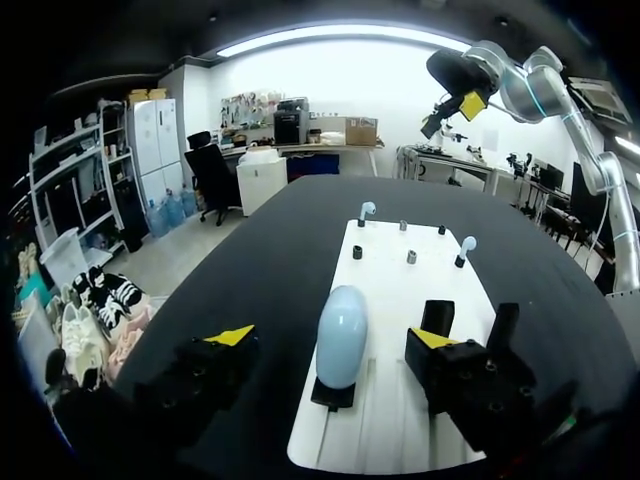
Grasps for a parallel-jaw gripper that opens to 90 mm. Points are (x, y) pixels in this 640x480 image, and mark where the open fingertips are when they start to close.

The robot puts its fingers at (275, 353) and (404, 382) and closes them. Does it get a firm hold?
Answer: Yes

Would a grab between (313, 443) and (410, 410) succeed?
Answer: No

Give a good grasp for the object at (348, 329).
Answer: [[302, 346], [383, 361]]

